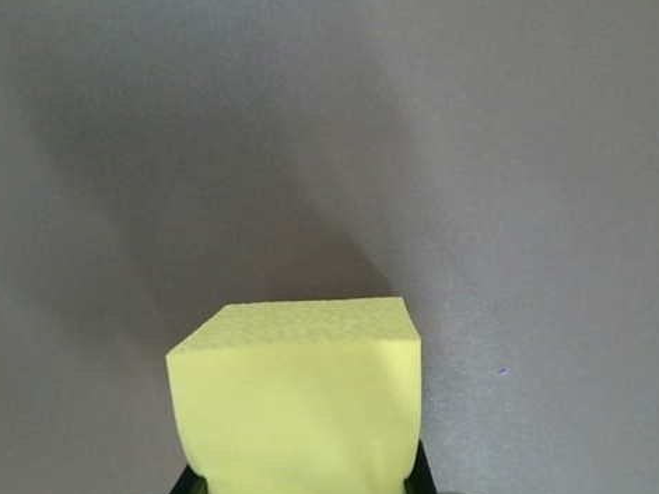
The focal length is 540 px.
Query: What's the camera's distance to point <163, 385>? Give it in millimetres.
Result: Roughly 197 millimetres from the viewpoint.
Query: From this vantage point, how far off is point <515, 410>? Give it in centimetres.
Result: It's roughly 19.6 centimetres from the lens.
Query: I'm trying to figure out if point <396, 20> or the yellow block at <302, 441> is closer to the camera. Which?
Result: That's the yellow block at <302, 441>.
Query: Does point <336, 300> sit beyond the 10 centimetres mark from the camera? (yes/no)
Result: Yes.
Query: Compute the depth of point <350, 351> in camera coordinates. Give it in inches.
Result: Roughly 4.8 inches.
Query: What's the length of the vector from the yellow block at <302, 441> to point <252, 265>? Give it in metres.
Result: Estimated: 0.083 metres.
